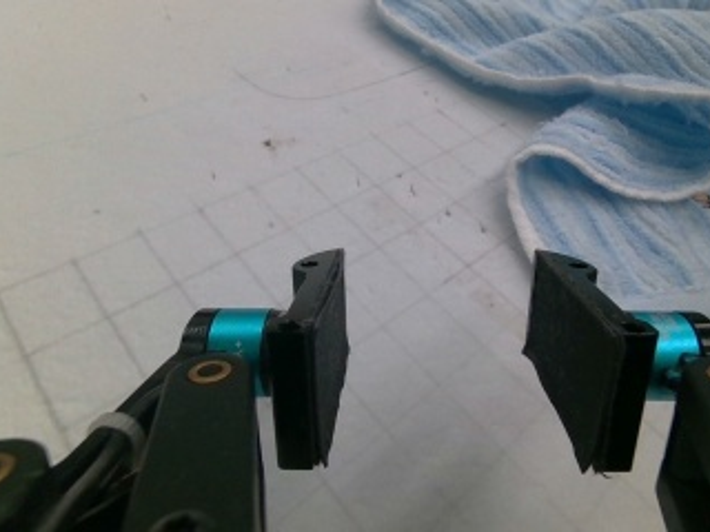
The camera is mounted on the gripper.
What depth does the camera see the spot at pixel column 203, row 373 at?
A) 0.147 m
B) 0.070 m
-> B
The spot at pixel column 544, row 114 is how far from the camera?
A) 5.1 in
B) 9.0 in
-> B
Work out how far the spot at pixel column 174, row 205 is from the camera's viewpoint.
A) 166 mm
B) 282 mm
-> A
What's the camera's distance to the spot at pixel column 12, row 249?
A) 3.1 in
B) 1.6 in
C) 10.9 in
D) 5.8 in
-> D
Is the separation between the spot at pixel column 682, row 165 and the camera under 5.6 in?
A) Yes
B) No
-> B
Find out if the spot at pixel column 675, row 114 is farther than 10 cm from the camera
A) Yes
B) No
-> A
